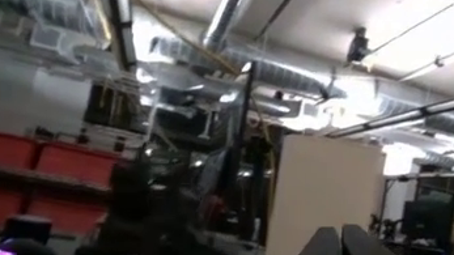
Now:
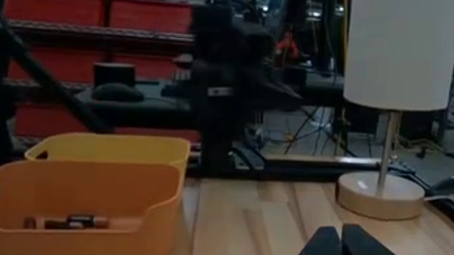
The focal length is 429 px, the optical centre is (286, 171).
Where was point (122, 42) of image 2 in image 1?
[45, 186]
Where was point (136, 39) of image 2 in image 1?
[61, 185]
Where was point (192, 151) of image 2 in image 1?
out of view
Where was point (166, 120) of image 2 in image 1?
out of view
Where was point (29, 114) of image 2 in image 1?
out of view
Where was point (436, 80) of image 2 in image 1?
out of view
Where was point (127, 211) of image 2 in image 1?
out of view
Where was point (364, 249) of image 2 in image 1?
on the gripper
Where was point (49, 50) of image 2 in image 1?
out of view
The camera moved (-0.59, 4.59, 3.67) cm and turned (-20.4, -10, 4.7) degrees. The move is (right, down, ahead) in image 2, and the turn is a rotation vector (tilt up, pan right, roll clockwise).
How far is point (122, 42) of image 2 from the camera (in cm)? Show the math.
Same point in image 1: (45, 186)
Lens distortion: small
Corrected for the turn = (45, 186) rotated by (20.4, 10, -4.7) degrees = (124, 50)
Parallax in y = 50 - 42 = 8 px, too small to triangulate
Estimated depth ≈ 270.9 cm
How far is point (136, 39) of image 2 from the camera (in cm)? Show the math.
Same point in image 1: (61, 185)
Lens distortion: small
Corrected for the turn = (61, 185) rotated by (20.4, 10, -4.7) degrees = (138, 47)
Parallax in y = 47 - 39 = 8 px, too small to triangulate
Estimated depth ≈ 271.2 cm
